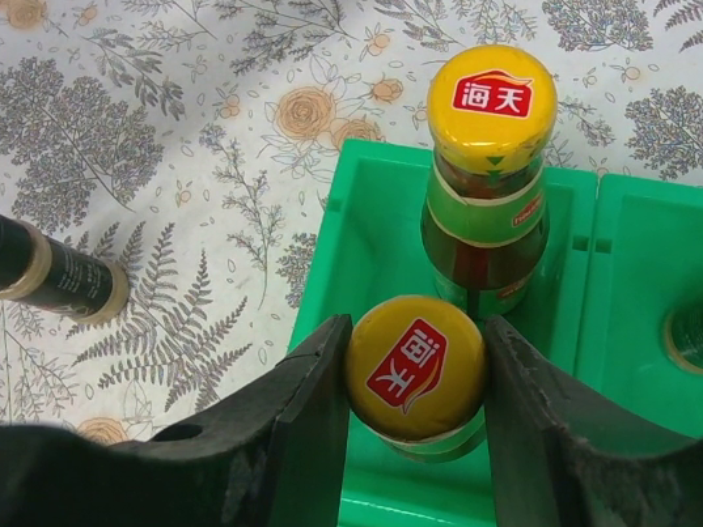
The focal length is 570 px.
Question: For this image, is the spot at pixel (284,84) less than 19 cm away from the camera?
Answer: No.

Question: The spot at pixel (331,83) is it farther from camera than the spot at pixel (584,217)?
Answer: Yes.

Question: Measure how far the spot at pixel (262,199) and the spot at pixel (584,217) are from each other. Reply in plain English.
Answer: The actual distance between the spot at pixel (262,199) and the spot at pixel (584,217) is close to 20.1 cm.

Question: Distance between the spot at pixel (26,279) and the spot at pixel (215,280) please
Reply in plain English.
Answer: distance from the spot at pixel (26,279) to the spot at pixel (215,280) is roughly 9.7 cm

